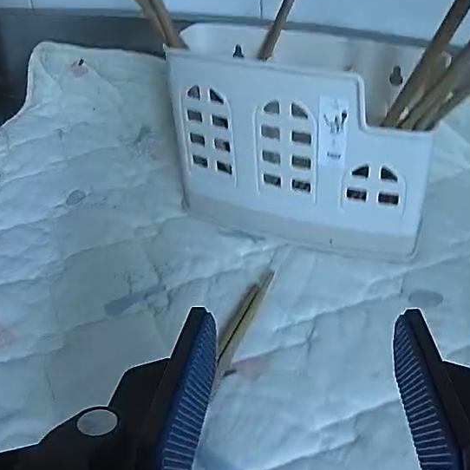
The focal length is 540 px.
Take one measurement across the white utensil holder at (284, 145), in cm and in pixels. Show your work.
Actual size ≈ 15.4 cm
Edge pixels: (281, 236), (307, 32)
Size in the image = √((307 − 281)² + (236 − 32)²) = 206 px
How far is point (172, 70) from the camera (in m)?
0.367
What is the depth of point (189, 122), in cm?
38.6
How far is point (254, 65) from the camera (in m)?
0.334
